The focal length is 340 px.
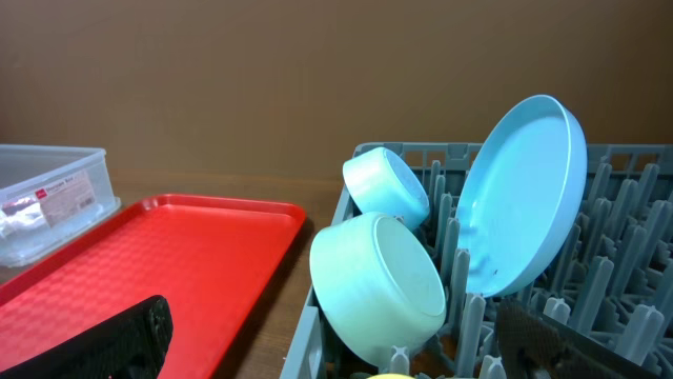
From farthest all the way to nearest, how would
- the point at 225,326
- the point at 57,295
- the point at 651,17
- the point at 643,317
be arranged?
the point at 651,17 → the point at 57,295 → the point at 225,326 → the point at 643,317

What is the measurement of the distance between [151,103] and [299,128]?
306 mm

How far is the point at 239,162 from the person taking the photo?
2.242 feet

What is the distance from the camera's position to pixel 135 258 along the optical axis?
1.459 feet

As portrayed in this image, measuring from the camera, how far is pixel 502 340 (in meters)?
0.092

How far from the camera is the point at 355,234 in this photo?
24.4 centimetres

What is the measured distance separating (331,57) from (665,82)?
480mm

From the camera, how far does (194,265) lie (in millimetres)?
425

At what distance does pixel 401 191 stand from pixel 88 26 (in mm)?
671

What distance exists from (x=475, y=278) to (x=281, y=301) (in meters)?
0.200

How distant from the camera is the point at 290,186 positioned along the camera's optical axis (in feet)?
2.076

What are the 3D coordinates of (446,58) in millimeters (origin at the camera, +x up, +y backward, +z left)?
(200, -523, -174)

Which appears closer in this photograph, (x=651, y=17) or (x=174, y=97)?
(x=651, y=17)

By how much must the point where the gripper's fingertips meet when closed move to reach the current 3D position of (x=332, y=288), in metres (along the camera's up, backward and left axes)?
(-0.032, -0.132, 0.000)

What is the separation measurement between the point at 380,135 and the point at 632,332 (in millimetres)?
433

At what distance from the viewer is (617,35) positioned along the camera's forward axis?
46.4 cm

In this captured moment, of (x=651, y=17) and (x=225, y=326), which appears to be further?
(x=651, y=17)

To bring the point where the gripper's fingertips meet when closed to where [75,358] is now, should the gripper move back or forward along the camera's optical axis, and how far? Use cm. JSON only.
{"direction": "back", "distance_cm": 3.4}

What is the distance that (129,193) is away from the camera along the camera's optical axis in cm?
63.8

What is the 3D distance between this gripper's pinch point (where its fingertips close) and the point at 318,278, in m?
0.141

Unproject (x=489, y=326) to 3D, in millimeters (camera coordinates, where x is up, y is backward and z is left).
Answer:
(-121, -297, -137)

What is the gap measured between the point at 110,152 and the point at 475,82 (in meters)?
0.748

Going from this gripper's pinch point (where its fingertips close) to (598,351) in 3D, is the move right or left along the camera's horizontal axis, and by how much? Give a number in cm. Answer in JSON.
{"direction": "right", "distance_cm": 5.1}

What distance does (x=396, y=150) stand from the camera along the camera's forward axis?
51.2 centimetres

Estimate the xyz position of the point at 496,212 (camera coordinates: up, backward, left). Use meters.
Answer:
(-0.024, -0.351, -0.169)

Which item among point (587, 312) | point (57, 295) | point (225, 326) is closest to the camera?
point (587, 312)

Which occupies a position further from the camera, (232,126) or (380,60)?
(232,126)
